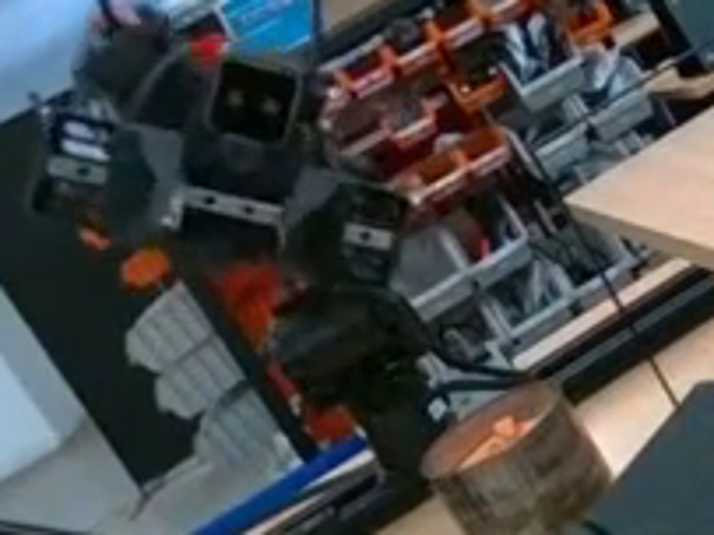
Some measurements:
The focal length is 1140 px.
Input: Estimate the distance from the camera to the spot at pixel (72, 163). Give it in metres.
Output: Roughly 0.606 m.
Input: What's the distance from my viewpoint to the spot at pixel (490, 469), in metres?
Output: Roughly 0.511 m.
Input: Where along the depth axis is the spot at pixel (353, 346), counting from the camera, in metres?
Output: Roughly 0.743 m.
Input: Estimate depth: the spot at pixel (553, 505). Give it in metres.
Output: Roughly 0.507 m.
Input: Can you tell how far the spot at pixel (522, 512) is from the camera, in metres?
Output: Roughly 0.507 m.
Input: Report the depth value at the spot at pixel (290, 459). Give it in metres.
Output: Roughly 3.170 m.
Input: What's the range from the camera to the spot at pixel (209, 156), in metres?
Output: Roughly 0.625 m.
